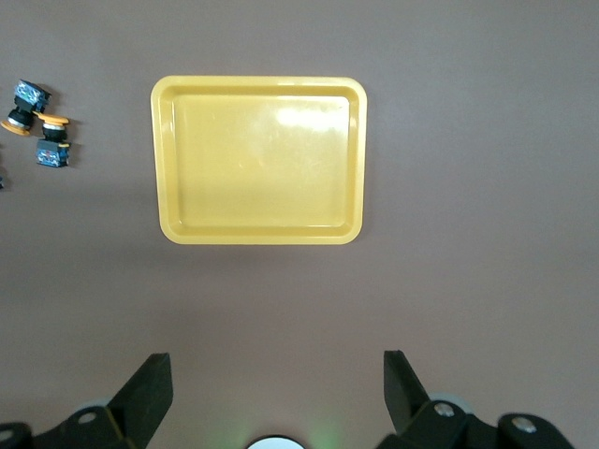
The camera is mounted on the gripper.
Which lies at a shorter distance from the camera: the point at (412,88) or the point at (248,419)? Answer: the point at (412,88)
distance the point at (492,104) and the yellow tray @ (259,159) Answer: 39.2 centimeters
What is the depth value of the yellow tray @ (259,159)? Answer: 60.1 centimeters
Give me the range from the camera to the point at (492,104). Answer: 58.7 centimeters
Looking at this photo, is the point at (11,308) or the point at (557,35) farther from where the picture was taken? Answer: the point at (11,308)
